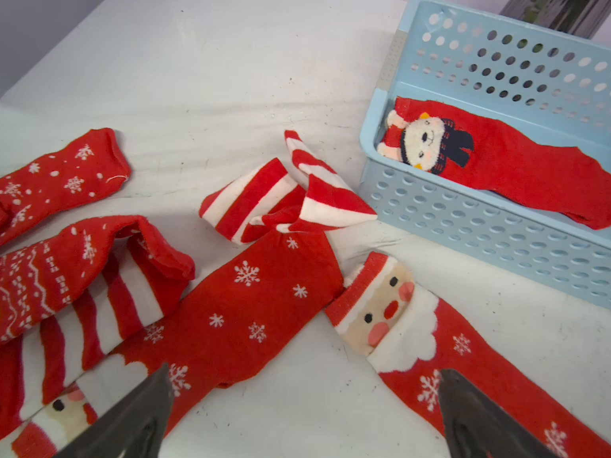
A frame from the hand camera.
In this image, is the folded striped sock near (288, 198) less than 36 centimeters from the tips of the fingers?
Yes
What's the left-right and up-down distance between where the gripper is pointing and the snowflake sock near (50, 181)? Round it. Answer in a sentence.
I'd say 24 centimeters left and 2 centimeters up.
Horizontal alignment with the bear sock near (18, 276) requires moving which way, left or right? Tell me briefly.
Left.
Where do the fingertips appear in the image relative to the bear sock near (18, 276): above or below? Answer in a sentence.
The fingertips appear below the bear sock near (18, 276) in the image.
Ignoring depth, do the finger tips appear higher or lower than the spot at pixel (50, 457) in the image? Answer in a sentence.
The finger tips are higher in the image.
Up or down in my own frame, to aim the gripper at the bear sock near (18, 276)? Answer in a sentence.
Move down.
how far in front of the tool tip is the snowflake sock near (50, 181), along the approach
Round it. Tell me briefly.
17 centimeters or so.
